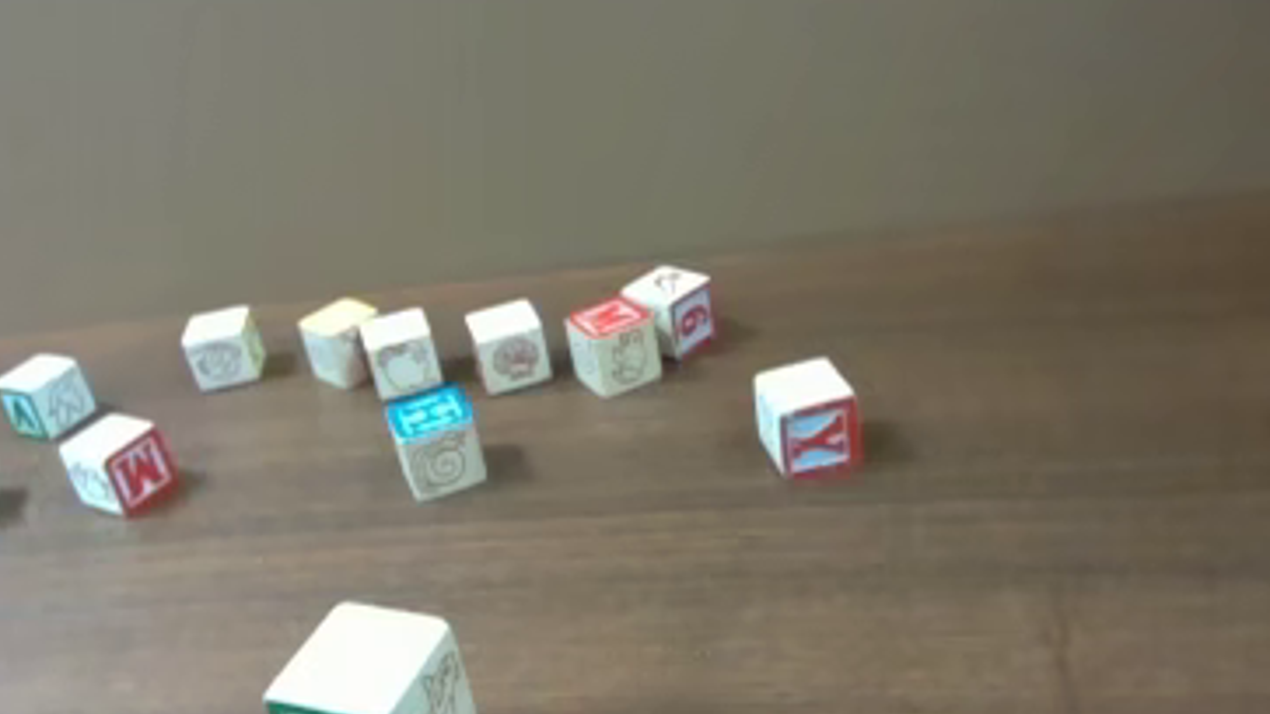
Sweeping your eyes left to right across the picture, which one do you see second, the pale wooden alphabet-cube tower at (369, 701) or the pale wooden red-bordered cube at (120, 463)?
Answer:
the pale wooden alphabet-cube tower
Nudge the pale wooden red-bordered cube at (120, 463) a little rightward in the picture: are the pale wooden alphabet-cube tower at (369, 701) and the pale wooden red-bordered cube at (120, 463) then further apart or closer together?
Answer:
closer together
